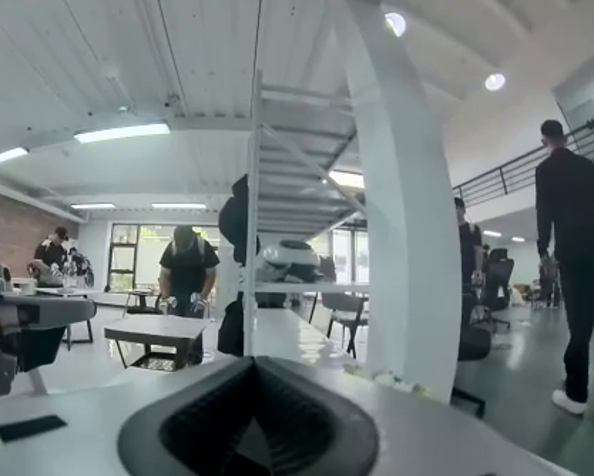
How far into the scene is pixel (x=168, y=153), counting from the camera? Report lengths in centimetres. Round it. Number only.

286

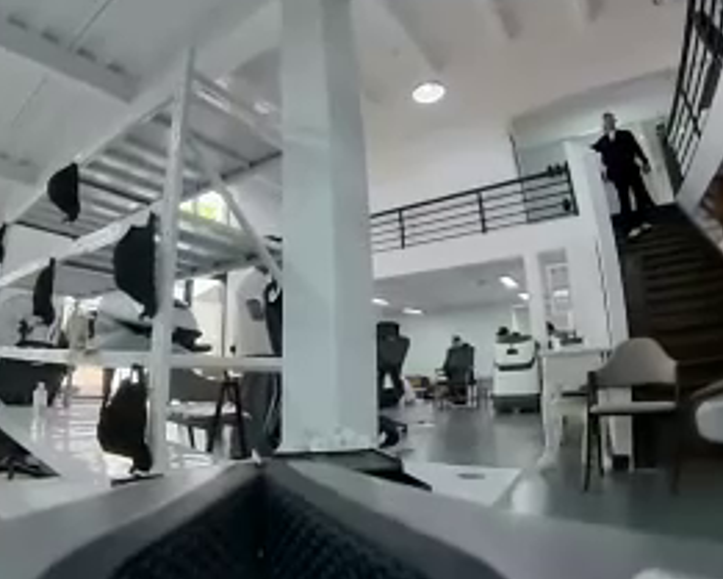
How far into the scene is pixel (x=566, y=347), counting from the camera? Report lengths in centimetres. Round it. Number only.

278

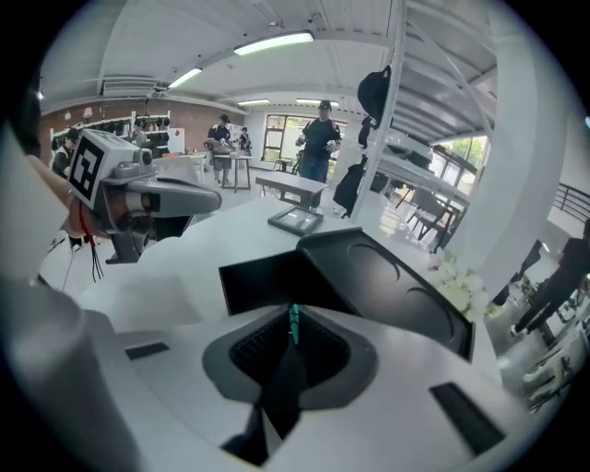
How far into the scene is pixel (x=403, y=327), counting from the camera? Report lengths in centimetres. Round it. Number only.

10

